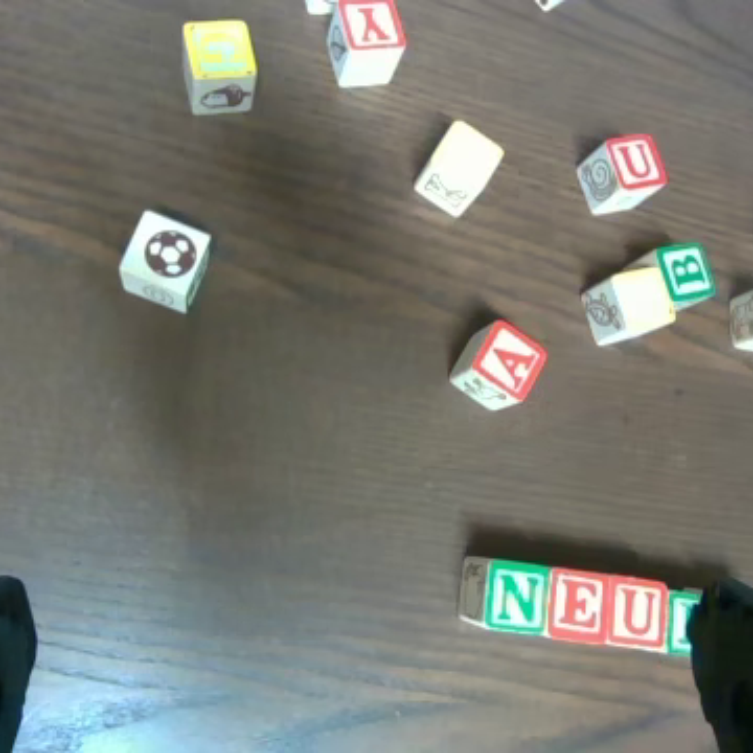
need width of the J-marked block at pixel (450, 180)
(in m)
It's about 0.029 m across.
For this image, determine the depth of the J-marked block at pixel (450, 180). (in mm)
I'd estimate 338 mm.
